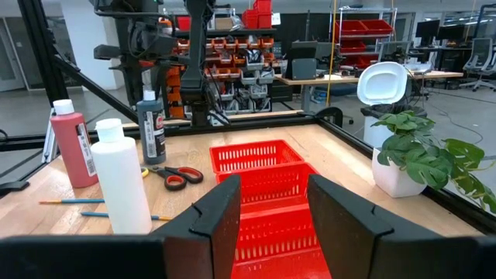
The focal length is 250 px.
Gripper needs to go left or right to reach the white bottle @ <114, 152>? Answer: left
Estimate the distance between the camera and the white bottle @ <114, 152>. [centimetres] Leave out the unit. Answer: 29
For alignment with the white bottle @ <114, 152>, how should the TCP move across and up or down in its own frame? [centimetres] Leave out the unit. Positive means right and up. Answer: (-17, -6)
